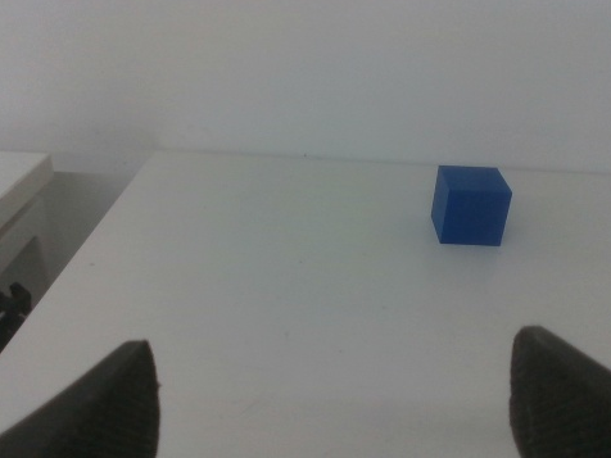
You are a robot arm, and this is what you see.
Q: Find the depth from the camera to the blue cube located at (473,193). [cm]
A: 46.1
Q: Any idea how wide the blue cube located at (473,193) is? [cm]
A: 6.1
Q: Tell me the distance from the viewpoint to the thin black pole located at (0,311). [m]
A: 0.480
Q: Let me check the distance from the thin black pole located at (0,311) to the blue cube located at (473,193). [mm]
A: 396
